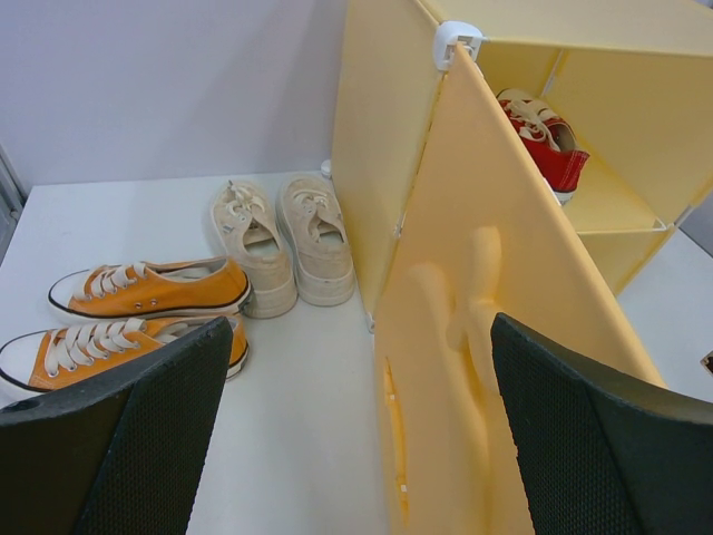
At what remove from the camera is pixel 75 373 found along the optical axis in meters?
0.432

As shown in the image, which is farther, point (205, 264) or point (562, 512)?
point (205, 264)

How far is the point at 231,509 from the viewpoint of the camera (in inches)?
15.82

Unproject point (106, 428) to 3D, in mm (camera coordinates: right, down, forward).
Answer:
(-46, 29, 78)

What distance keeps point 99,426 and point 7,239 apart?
0.730 m

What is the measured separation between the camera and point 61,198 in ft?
2.194

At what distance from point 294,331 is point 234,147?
1.156ft

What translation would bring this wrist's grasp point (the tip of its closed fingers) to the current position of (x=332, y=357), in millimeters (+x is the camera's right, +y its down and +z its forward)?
(-35, 88, 381)

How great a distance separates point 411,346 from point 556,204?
21.2 cm

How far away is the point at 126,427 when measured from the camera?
0.275ft

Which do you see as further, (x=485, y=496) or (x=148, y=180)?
(x=148, y=180)

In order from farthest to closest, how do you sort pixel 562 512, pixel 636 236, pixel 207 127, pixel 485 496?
1. pixel 207 127
2. pixel 636 236
3. pixel 485 496
4. pixel 562 512

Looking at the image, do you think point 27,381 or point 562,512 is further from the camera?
point 27,381

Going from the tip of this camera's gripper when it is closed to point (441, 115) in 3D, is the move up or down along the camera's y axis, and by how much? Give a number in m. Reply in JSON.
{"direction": "up", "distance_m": 0.136}

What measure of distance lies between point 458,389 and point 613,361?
0.449 ft

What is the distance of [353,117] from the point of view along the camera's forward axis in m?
0.579

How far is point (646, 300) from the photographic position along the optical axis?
667 millimetres

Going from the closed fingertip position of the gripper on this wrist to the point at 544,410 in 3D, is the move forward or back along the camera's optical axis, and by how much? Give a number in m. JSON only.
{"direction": "back", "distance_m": 0.045}

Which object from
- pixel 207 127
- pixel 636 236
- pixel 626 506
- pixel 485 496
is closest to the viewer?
pixel 626 506

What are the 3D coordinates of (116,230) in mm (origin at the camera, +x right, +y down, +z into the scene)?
(-361, -58, 636)

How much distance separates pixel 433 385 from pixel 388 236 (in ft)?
0.620

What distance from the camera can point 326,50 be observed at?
64.7cm

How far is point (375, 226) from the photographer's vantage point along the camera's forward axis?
1.658 ft

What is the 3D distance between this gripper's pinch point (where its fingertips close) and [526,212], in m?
0.113

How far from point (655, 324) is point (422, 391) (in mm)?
482

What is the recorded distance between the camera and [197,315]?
0.483 m

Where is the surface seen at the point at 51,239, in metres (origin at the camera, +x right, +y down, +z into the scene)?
(-0.439, -0.043, 0.610)
